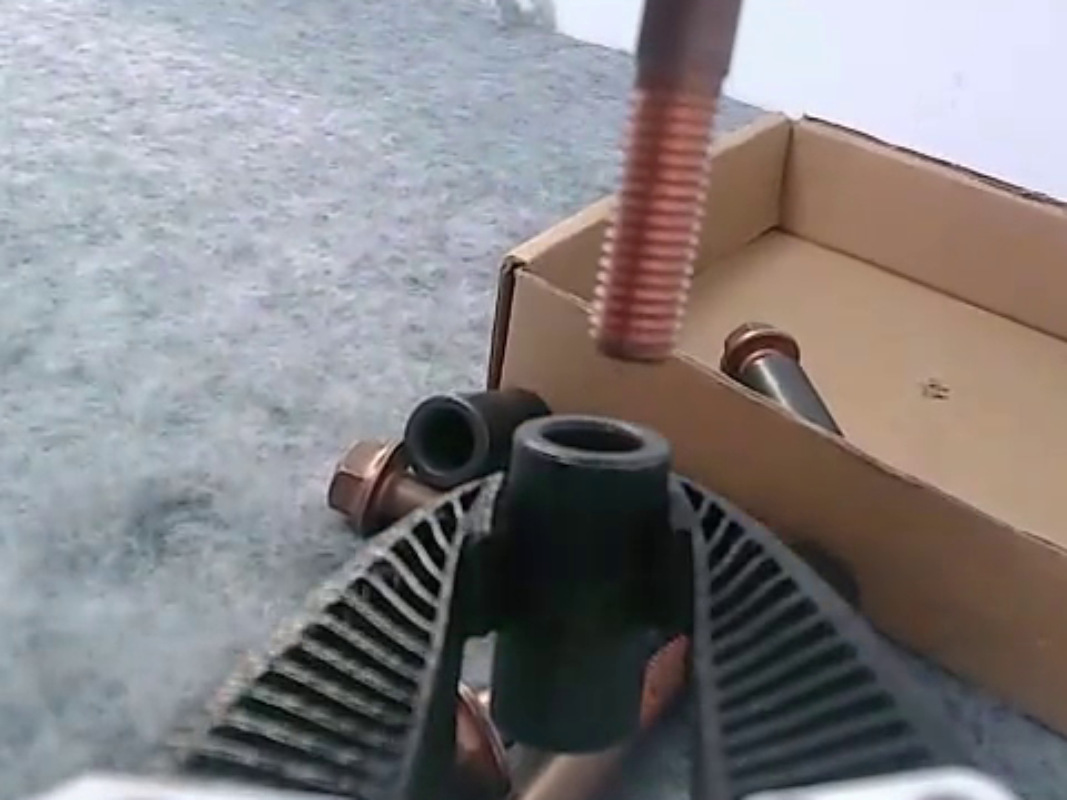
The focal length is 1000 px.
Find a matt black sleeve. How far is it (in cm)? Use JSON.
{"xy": [581, 596], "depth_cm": 11.4}
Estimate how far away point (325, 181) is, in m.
0.32
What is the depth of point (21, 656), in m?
0.16
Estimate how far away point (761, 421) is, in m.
0.19
